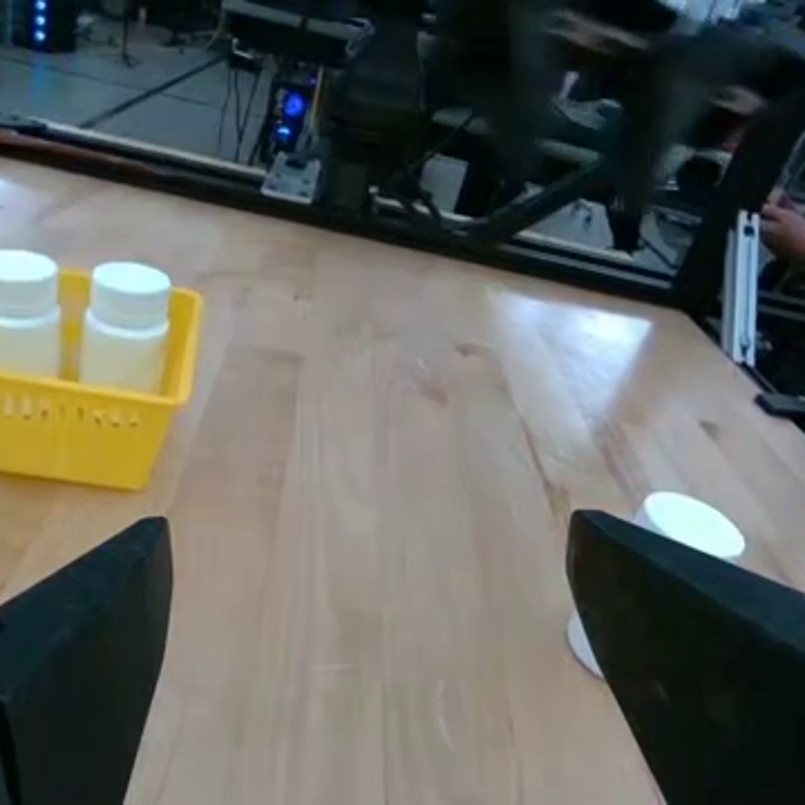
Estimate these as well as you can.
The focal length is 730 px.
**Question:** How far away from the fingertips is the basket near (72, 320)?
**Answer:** 28.1 centimetres.

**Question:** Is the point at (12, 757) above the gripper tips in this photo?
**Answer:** No.

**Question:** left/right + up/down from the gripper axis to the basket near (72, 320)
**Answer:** Left 12.2 centimetres, down 2.5 centimetres.

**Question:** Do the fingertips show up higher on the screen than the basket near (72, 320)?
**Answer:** No.

